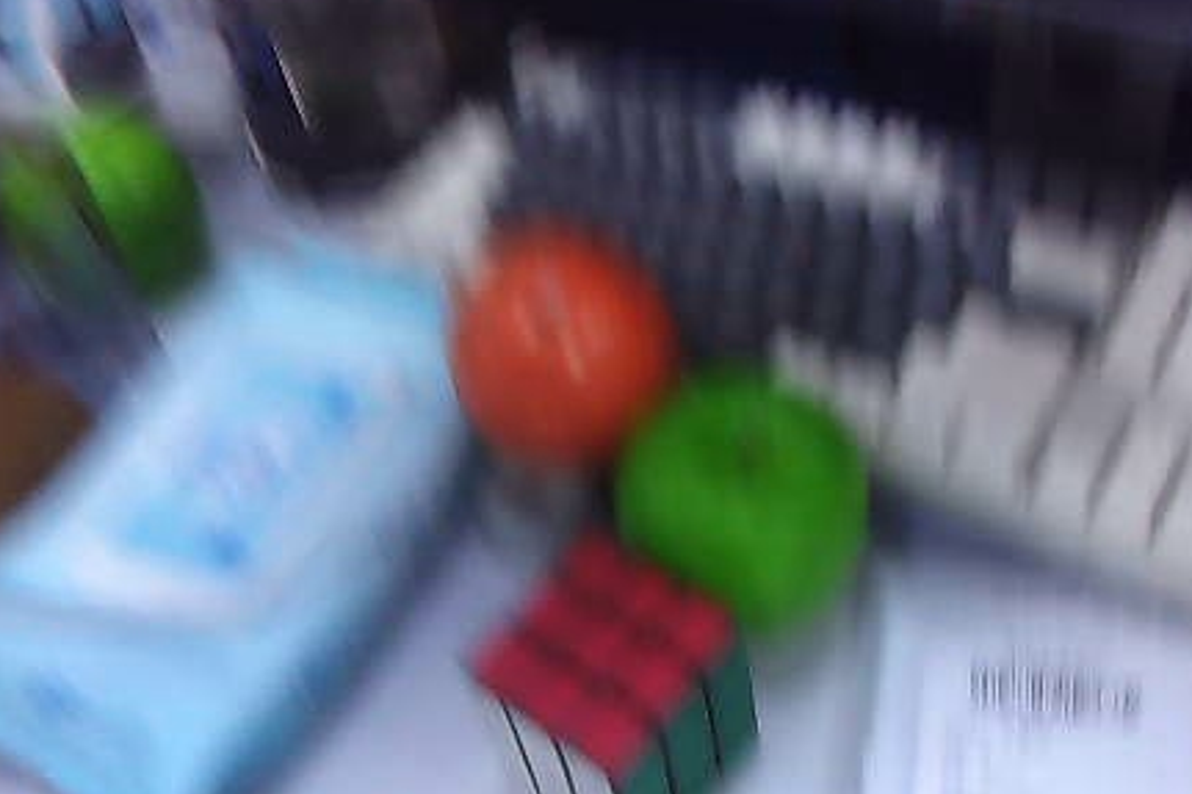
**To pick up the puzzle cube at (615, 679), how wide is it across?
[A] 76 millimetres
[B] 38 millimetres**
[A]

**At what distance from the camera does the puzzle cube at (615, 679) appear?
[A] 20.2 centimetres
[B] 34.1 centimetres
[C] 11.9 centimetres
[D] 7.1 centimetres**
[B]

